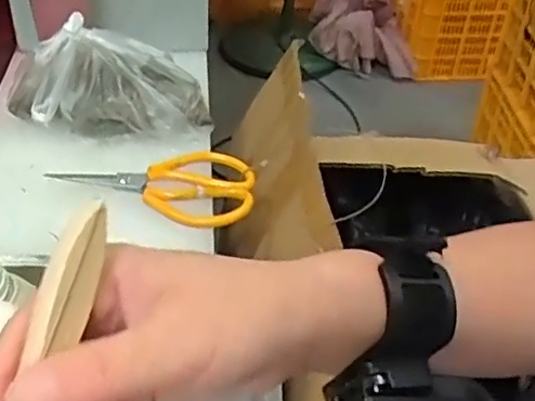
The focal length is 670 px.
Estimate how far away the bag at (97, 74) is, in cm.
68.3
